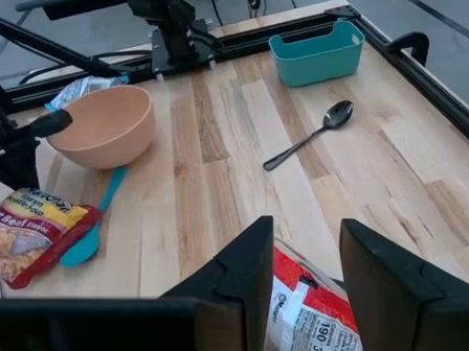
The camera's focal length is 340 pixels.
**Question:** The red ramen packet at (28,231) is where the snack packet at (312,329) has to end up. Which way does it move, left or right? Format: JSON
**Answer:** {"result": "left"}

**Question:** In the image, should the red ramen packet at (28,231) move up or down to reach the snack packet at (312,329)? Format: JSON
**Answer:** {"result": "down"}

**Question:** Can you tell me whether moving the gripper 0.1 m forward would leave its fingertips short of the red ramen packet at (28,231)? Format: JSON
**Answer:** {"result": true}

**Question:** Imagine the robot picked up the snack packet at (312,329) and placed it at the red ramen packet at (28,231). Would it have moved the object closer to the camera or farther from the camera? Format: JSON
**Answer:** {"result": "farther"}

